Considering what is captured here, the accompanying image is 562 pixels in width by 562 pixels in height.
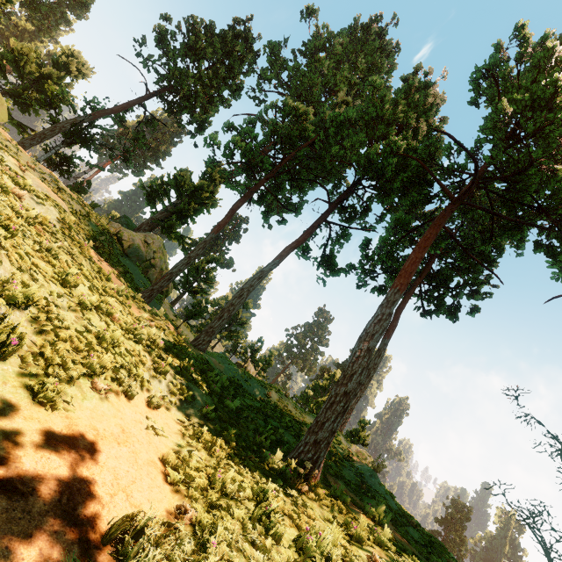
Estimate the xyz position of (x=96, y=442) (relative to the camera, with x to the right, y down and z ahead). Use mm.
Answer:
(-2952, 2574, 4488)

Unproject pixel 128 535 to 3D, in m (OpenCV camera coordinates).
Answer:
(-1.79, 2.99, 3.31)

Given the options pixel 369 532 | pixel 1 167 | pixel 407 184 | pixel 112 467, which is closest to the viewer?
pixel 112 467

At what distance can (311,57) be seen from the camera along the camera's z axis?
40.3m

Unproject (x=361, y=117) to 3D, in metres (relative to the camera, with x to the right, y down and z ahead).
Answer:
(6.01, -12.25, 21.02)

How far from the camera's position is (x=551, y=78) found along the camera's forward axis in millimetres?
14102

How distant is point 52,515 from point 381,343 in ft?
69.5

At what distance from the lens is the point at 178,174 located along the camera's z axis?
27.9 m

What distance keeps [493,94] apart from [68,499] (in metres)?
22.7

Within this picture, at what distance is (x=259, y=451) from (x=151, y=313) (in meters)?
7.66

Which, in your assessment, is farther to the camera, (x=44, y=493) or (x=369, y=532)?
(x=369, y=532)

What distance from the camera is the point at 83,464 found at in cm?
388

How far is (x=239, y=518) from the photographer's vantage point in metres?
4.80

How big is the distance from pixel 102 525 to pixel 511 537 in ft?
361

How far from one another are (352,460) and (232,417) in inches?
325

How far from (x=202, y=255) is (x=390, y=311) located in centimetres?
5541

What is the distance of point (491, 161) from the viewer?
13.6 m

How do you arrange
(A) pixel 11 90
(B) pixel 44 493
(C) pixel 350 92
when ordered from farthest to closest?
(C) pixel 350 92, (A) pixel 11 90, (B) pixel 44 493

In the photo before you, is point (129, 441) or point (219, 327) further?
point (219, 327)

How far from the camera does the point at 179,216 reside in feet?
94.1

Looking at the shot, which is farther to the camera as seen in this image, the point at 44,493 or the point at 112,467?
the point at 112,467

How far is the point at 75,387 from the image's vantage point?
17.1ft

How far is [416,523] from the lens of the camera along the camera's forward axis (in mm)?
12758
